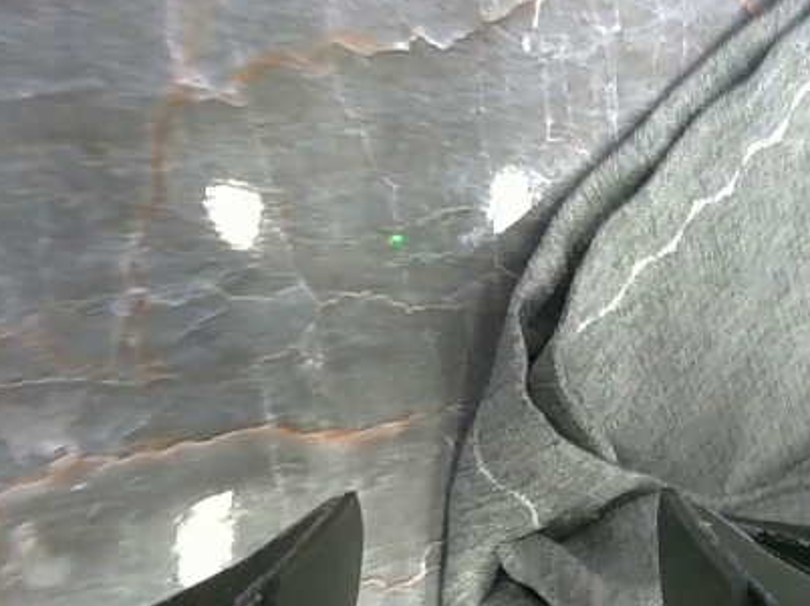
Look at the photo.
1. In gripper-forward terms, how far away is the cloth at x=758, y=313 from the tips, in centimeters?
9.1 centimeters.
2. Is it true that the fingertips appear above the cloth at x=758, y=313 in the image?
No.
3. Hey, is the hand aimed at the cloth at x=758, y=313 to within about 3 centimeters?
No.
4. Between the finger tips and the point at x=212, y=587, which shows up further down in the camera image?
The point at x=212, y=587.
